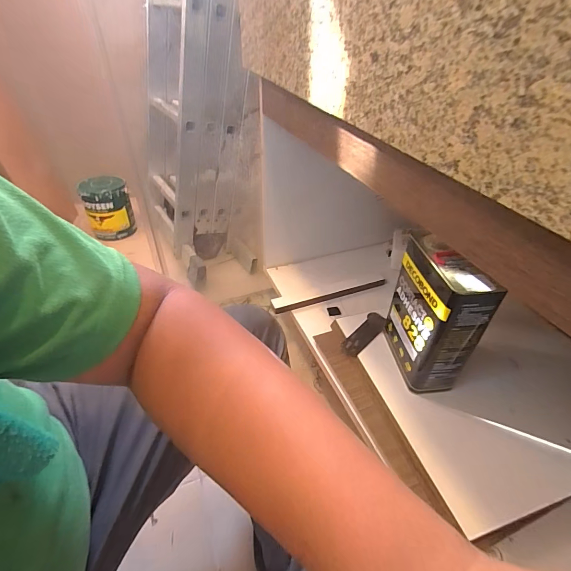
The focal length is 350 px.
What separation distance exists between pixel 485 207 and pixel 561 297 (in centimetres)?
9.2

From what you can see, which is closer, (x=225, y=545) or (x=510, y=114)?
(x=510, y=114)

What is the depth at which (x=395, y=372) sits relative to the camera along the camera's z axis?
2.179 feet

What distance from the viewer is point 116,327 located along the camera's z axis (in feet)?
0.70

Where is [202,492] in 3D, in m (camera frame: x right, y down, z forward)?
(-0.162, 0.405, 0.683)

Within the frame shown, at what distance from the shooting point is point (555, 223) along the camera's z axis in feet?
0.72

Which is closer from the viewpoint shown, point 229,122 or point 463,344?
point 463,344

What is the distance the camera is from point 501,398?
2.103 ft

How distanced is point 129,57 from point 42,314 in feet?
4.96

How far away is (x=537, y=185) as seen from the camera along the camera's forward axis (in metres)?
0.22

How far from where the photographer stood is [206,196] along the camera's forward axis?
1177 mm

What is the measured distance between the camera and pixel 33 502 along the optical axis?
241mm

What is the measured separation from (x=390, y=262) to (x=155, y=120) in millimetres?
977

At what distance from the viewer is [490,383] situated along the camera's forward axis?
2.171ft

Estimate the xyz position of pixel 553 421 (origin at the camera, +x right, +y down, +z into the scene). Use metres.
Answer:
(0.469, 0.238, 0.611)

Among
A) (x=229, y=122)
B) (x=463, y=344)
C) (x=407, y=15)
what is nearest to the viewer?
(x=407, y=15)

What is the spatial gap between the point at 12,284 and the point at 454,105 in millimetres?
313

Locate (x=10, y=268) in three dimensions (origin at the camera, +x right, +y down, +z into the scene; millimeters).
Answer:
(-136, -8, 172)

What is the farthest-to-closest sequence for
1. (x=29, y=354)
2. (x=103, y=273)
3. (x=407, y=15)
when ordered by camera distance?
(x=407, y=15), (x=103, y=273), (x=29, y=354)

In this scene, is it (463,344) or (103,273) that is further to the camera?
(463,344)

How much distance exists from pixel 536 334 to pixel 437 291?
1.284 ft

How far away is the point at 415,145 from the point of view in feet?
1.03

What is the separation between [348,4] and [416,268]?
384 mm
